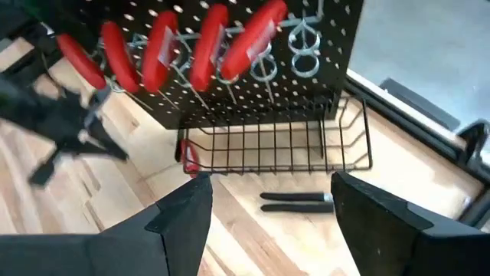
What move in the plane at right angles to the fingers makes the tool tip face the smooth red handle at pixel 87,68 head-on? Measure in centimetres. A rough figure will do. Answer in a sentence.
In the wrist camera view, aligning the jaws with the smooth red handle at pixel 87,68 takes a move of 16 cm left and 4 cm up.
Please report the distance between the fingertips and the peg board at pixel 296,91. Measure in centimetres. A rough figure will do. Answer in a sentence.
The distance separating the peg board from the fingertips is 26 cm.
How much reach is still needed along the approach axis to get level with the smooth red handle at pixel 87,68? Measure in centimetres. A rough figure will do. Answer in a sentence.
To be level with the smooth red handle at pixel 87,68, the gripper must still advance 13 cm.
